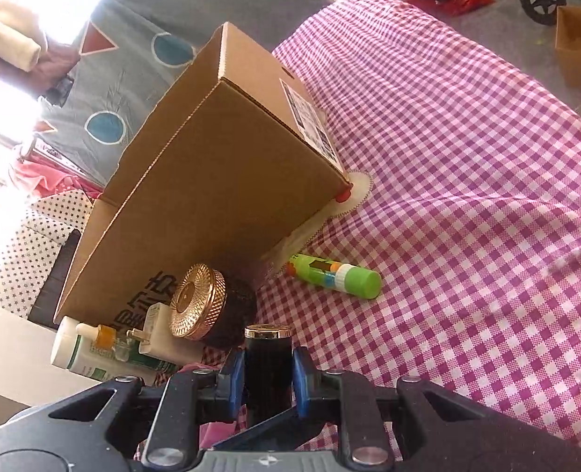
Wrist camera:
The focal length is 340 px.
How far is the cardboard box at pixel (225, 178) from the black tube at pixel (269, 365)? (in inches) No need to be exact. Number only.
Answer:
5
Report the point-to-point distance between the surface at (539, 292) and the surface at (152, 7). (in inches) No need to be exact. Number only.
Answer:
62
Verify: the black tube at pixel (269, 365) has smaller depth from the camera than the cardboard box at pixel (225, 178). (yes/no)
Answer:
yes
So how far away from us is the surface at (152, 7) in this picture? (in inches) No need to be exact. Number only.
Answer:
45
What is the distance between the camera and the surface at (342, 21)? (in inches) No need to be exact. Number only.
Answer:
14
Tell me if the surface at (539, 292) is farther away than the surface at (68, 281). (yes/no)
Answer:
no
